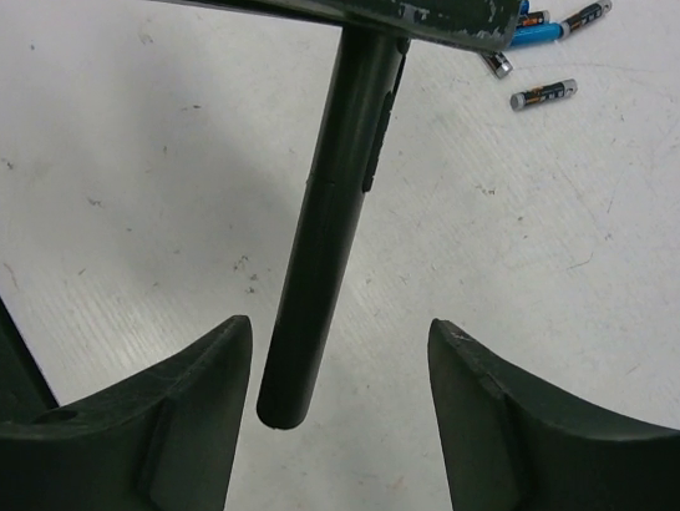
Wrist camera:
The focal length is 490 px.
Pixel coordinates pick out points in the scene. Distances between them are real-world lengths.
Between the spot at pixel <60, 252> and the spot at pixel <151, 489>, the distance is 235 mm.
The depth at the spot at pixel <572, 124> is 310 mm.
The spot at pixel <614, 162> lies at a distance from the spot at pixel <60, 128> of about 335 mm.
